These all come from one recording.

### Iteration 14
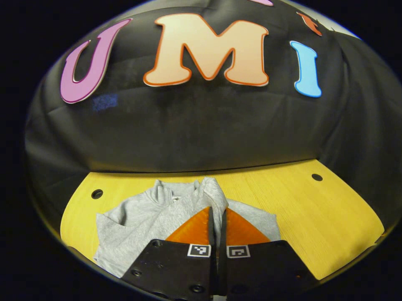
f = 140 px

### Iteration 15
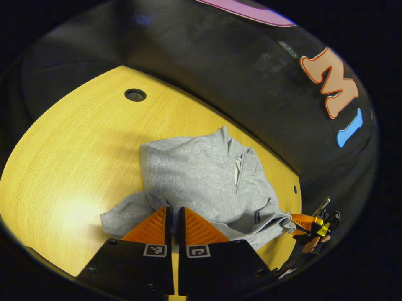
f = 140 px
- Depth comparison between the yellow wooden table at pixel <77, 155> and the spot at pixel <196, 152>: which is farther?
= spot at pixel <196, 152>
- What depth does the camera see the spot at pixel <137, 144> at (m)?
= 0.221
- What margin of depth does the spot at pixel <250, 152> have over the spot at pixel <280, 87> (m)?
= 0.104
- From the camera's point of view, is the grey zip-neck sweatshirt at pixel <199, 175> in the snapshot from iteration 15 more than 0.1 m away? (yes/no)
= yes
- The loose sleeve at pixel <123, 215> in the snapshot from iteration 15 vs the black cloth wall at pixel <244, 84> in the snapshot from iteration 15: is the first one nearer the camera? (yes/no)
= yes
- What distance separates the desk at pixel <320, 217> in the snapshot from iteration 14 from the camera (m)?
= 0.265
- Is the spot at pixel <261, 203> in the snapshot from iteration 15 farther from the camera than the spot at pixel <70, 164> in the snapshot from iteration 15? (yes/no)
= yes
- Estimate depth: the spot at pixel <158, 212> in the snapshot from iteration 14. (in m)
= 0.326
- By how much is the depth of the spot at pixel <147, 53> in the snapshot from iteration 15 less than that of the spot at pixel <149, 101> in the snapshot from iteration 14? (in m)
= 0.114
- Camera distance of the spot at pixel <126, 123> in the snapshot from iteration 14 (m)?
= 0.358
